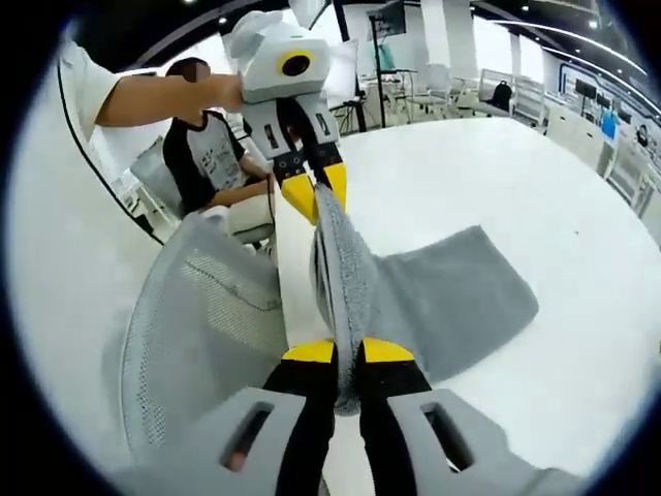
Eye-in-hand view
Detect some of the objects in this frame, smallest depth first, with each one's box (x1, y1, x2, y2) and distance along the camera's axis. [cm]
1. white office chair: [130, 136, 275, 244]; 82.2 cm
2. black backpack: [487, 81, 512, 112]; 157.8 cm
3. white office chair: [447, 79, 479, 118]; 233.2 cm
4. white office chair: [411, 64, 452, 121]; 247.6 cm

